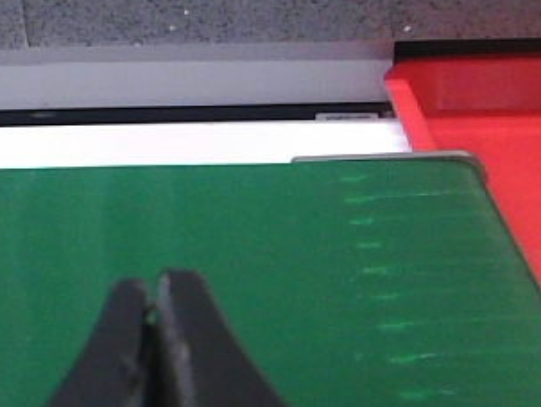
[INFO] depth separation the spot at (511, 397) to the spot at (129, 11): 23 centimetres
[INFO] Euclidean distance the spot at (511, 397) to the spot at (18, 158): 34 centimetres
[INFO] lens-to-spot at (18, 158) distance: 52 centimetres
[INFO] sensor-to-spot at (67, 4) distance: 50 centimetres
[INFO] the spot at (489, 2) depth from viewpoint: 51 centimetres
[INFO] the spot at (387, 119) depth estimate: 56 centimetres
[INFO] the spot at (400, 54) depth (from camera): 54 centimetres
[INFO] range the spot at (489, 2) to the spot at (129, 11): 20 centimetres
